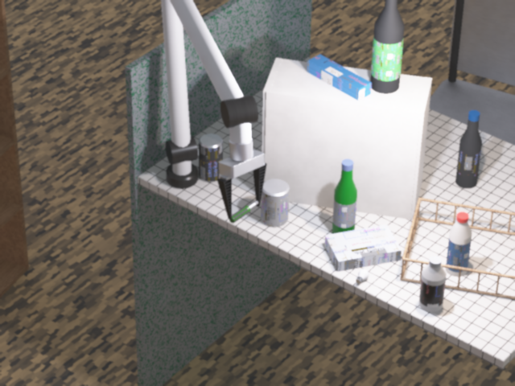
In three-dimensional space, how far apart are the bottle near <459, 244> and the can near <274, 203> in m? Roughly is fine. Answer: 0.5
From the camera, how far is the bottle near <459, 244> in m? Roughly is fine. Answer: 4.1
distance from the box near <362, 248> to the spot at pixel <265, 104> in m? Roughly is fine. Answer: 0.5
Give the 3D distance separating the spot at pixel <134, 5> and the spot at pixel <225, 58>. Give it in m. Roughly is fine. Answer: 2.3
